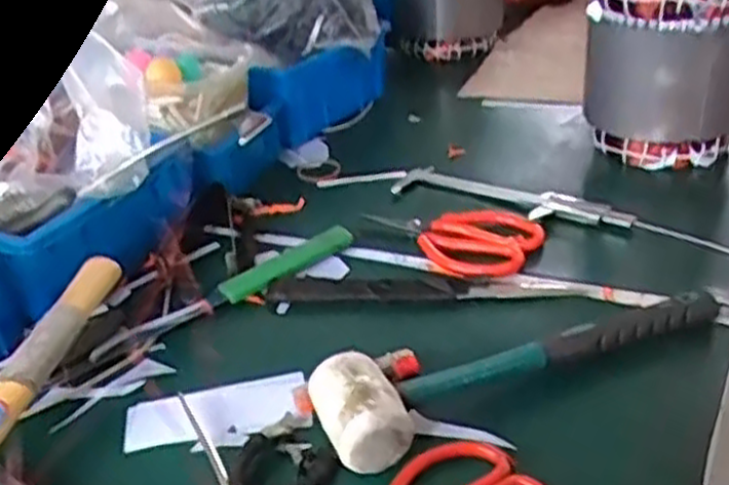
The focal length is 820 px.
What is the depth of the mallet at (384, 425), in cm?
55.1
